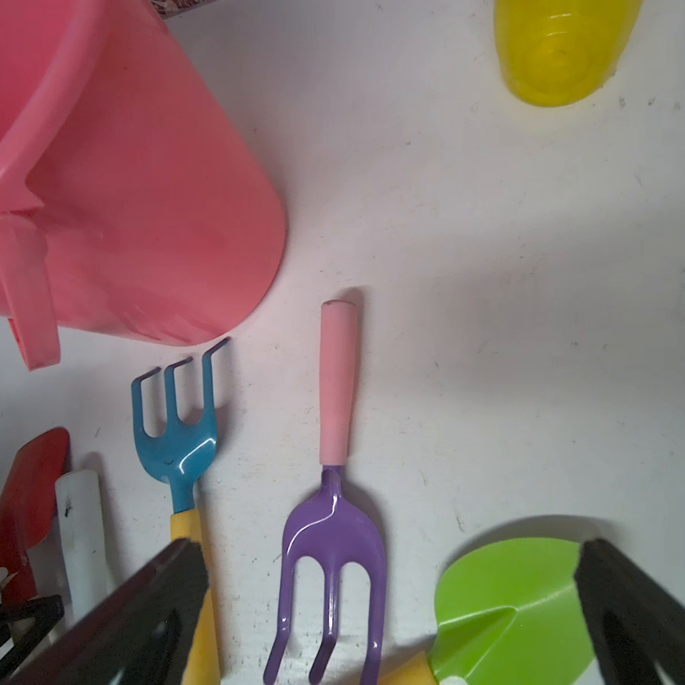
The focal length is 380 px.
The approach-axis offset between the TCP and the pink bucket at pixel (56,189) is 8.9 cm.
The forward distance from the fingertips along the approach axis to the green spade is 5.8 cm.
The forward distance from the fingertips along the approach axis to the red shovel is 13.8 cm.
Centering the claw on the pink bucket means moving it 12.7 cm left and 7.0 cm up.
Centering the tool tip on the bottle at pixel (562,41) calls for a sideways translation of 10.2 cm right.
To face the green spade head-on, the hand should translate 6.5 cm right and 14.1 cm down.
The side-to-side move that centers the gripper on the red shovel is 27.4 cm left.
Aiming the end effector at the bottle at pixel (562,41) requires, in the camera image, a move up.
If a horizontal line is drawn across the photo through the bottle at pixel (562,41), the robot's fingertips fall below it.
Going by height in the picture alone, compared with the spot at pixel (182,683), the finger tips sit higher.
